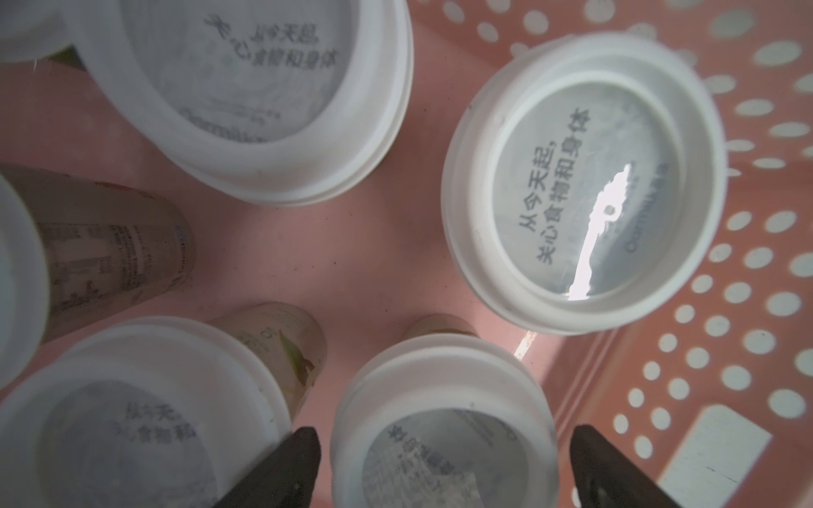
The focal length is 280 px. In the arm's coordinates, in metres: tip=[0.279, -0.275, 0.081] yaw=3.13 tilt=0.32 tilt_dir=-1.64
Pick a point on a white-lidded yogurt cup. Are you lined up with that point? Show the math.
White-lidded yogurt cup: at (264, 90)
Going straight down, the gripper lands at: (427, 429)
Error right in the picture ≈ -0.039 m
Error up in the picture ≈ 0.094 m
Picture right, in the arm's axes = (cos(yaw), sin(yaw)) = (cos(3.13), sin(3.13)) = (-1.000, 0.012)
Picture up, in the arm's axes = (-sin(yaw), cos(yaw)) = (-0.012, -1.000)
Move = error right × picture right + error up × picture up = -0.039 × (-1.000, 0.012) + 0.094 × (-0.012, -1.000) = (0.038, -0.094) m
Goal = tip + move = (0.279, -0.275) + (0.038, -0.094) = (0.317, -0.369) m
Length of the move = √(0.038² + (-0.094)²) = 0.101 m
Lined up (within 0.02 m)? 0.101 ≥ 0.02, so no
